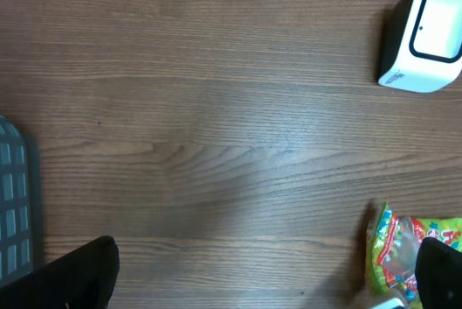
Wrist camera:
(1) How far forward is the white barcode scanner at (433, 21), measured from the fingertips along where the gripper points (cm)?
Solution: 30.3 centimetres
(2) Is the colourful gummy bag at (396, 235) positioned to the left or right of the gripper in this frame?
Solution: Right
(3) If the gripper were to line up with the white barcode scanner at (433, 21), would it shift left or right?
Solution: Right
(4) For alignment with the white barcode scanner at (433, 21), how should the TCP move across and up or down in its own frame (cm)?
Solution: 20.5 centimetres right, then 6.5 centimetres up
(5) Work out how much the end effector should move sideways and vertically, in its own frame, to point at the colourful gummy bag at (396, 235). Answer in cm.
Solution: 18.3 centimetres right, then 20.0 centimetres down
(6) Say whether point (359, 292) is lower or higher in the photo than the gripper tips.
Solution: Lower
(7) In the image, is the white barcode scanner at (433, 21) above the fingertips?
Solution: Yes
